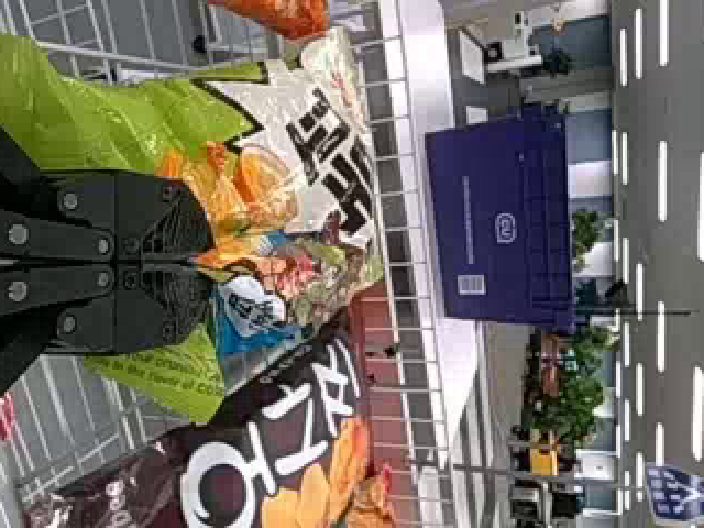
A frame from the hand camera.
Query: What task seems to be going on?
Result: Moving snack bags to or from a cart
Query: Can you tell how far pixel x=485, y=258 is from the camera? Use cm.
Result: 117.6
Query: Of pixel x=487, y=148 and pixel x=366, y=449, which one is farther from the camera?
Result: pixel x=487, y=148
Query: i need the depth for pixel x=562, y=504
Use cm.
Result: 762.4
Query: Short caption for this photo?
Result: A black gripper holds a green and white snack bag over a wire cart, with a purple box on a table beyond.
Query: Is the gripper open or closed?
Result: The gripper is closed, with its fingers together.
